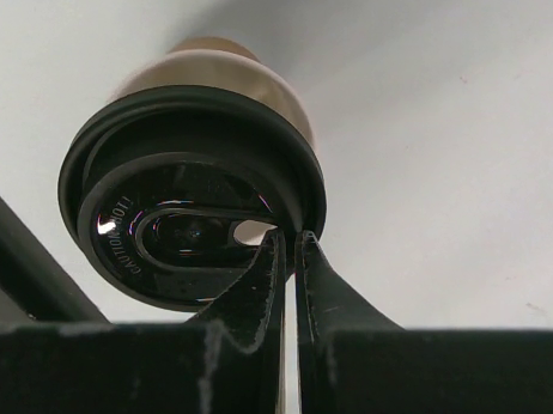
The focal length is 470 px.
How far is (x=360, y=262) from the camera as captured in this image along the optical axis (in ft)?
1.132

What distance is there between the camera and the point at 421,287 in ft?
1.196

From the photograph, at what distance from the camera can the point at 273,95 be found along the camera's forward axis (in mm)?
168

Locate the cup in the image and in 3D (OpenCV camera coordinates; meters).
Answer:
(219, 72), at (-0.020, -0.047, 0.163)

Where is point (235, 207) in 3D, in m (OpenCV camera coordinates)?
(-0.013, 0.000, 0.149)

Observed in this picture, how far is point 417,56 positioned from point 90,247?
20.7 cm

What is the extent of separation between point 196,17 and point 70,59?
0.235 ft

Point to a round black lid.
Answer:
[194, 204]

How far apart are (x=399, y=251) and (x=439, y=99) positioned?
0.383 ft

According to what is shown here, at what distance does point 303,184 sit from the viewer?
0.156m

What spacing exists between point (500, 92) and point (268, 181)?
0.691ft

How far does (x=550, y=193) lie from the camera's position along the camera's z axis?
32.7cm

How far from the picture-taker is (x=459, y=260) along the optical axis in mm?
353

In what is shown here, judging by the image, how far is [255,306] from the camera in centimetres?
8.6

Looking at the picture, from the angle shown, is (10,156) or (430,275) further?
(430,275)

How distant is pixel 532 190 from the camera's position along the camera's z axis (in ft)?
1.067

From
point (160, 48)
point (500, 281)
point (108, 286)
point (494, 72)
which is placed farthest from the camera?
point (500, 281)

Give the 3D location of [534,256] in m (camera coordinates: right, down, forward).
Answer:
(0.202, 0.039, 0.359)

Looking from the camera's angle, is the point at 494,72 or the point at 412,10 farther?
the point at 494,72
